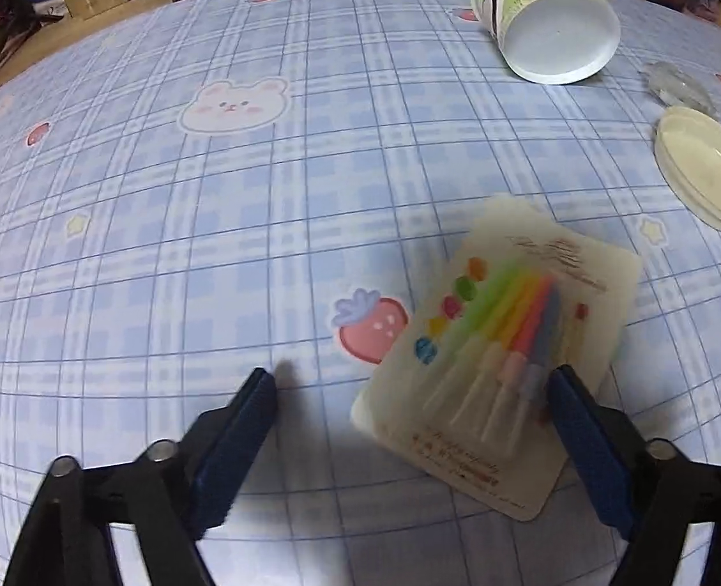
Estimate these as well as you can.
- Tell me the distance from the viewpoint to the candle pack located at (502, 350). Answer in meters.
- Approximately 0.126m
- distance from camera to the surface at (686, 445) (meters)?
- Approximately 0.103m
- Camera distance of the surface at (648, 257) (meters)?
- Approximately 0.138m
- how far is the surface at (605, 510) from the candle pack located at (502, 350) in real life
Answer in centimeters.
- Approximately 6.9cm
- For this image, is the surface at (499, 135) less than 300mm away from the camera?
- Yes
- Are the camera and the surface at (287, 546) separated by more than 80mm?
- Yes
